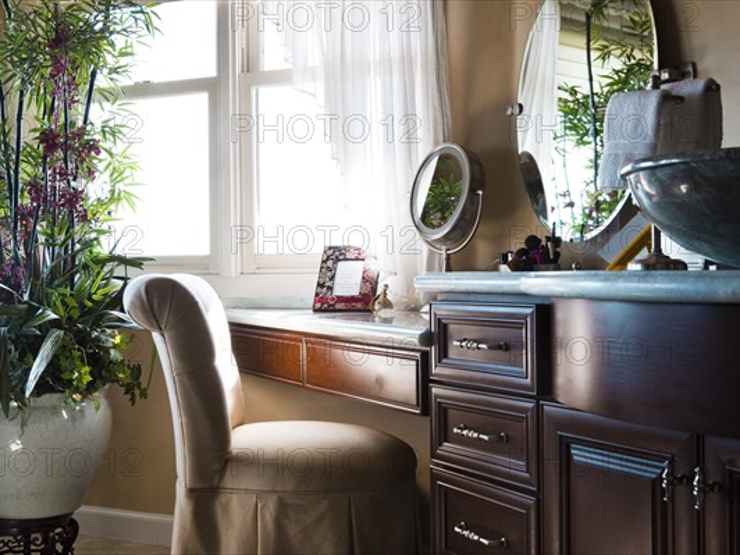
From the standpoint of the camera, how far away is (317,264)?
3152mm

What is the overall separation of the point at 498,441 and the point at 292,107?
181 centimetres

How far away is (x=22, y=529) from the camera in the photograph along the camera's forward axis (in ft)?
8.94

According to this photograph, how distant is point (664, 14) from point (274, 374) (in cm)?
145

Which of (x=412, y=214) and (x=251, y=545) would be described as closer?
(x=251, y=545)

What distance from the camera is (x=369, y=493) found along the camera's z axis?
221 cm

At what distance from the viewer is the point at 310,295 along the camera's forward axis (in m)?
3.10

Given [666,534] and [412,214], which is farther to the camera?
[412,214]

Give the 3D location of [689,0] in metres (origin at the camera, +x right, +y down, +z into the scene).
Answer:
(0.69, -0.60, 2.00)

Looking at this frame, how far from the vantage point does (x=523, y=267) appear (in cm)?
213

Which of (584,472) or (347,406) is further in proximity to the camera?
(347,406)

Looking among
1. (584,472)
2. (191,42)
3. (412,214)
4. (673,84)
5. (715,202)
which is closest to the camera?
(715,202)

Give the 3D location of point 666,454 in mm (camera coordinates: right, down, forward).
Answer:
(410, 244, 1267)

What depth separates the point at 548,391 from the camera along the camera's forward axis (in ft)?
5.11

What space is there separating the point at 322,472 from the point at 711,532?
44.4 inches

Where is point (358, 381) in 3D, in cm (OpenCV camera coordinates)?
(-3, 26, 229)

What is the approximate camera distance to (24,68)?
2.77 m

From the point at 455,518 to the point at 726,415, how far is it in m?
0.85

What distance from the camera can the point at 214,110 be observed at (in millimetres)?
3317

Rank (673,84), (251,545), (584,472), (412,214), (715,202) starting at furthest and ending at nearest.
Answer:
(412,214)
(251,545)
(673,84)
(584,472)
(715,202)

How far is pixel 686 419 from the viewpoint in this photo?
3.89 ft

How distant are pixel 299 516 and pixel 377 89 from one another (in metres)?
1.32

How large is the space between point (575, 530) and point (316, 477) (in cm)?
83
